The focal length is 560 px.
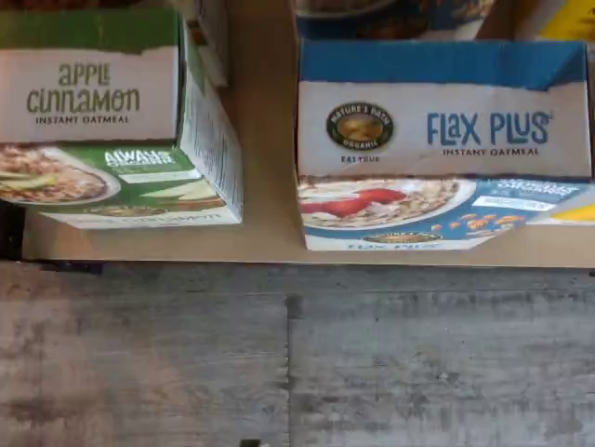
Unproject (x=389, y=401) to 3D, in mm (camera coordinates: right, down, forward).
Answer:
(73, 147, 493)

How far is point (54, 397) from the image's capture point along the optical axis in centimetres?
50.7

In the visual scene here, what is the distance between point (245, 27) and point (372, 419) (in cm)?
34.7

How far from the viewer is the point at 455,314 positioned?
500 mm

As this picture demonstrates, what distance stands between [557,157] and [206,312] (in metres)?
0.351

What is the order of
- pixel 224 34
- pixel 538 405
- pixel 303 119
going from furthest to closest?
pixel 538 405
pixel 224 34
pixel 303 119

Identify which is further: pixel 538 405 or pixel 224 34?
pixel 538 405

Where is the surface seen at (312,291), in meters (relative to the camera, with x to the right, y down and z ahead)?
(0.007, 0.052, 0.507)

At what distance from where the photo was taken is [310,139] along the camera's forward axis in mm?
238

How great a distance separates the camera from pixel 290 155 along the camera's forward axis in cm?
44.0

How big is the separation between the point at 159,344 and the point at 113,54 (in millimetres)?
320

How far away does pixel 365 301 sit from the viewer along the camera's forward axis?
0.504 metres

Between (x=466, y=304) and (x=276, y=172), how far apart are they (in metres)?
0.209

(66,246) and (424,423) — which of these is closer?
(66,246)

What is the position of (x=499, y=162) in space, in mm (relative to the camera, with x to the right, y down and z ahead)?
(82, -30, 237)

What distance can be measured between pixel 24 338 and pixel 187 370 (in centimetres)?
15.2

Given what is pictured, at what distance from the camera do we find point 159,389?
503 millimetres

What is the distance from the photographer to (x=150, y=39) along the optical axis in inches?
9.64

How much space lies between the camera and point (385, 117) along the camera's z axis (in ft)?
0.793

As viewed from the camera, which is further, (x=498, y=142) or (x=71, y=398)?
(x=71, y=398)

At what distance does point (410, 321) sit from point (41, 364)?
0.335m

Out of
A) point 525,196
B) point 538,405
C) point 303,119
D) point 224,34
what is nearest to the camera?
point 303,119

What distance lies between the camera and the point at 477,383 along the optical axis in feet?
1.616
